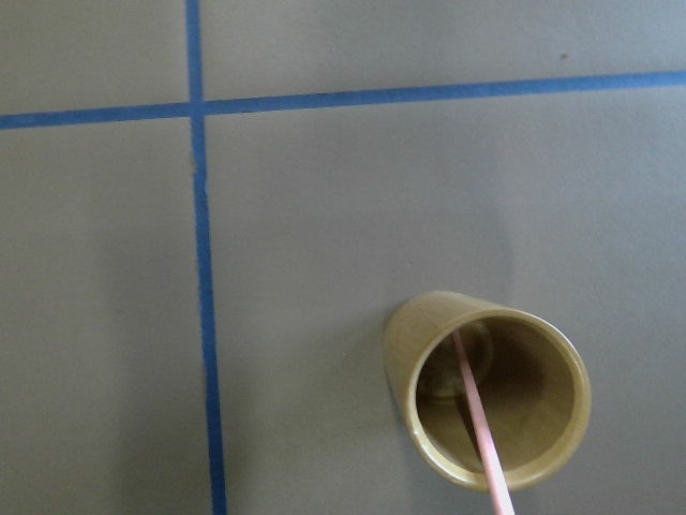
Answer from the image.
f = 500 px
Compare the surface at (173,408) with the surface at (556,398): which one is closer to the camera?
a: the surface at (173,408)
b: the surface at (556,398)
b
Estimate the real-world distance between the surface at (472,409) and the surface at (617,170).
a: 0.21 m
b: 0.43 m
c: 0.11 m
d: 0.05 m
a
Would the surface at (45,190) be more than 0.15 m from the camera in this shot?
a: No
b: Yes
b
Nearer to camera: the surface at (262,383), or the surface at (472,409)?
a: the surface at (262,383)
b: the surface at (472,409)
b
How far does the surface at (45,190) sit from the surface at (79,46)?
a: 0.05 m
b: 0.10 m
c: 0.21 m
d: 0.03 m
b
